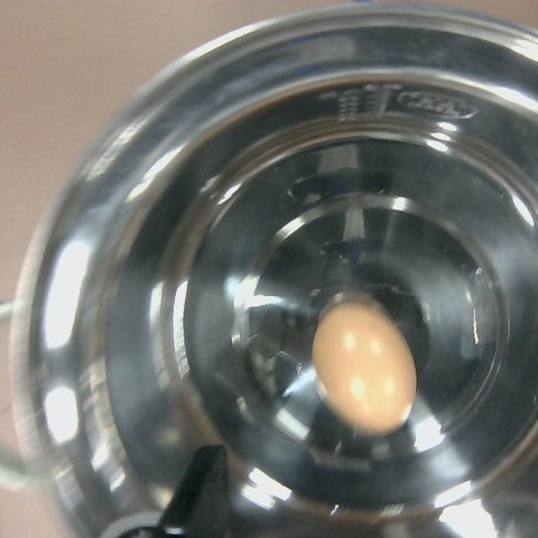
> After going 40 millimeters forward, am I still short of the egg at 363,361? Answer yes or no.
Yes
